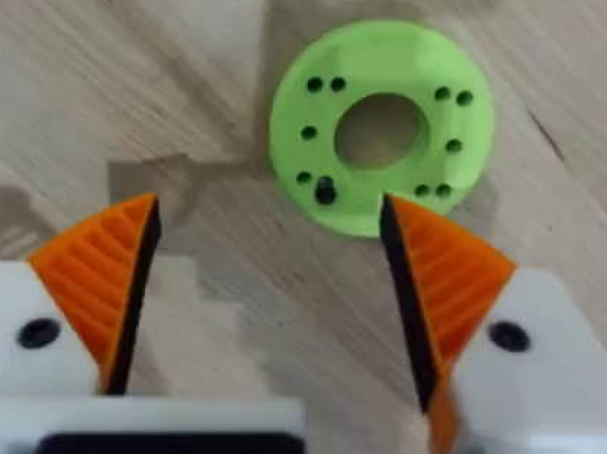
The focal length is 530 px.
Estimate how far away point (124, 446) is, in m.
0.091
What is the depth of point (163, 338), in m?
0.269
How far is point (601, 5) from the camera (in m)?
0.211
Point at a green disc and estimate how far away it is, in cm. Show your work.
Position in the image: (375, 57)
Endpoints: (271, 159), (488, 89)
Apparent size = sqrt((488 - 271)^2 + (159 - 89)^2) = 228 px
Actual size ≈ 8.8 cm
Distance = focal length * actual size / apparent size = 530 * 8.8 / 228 = 20.5 cm
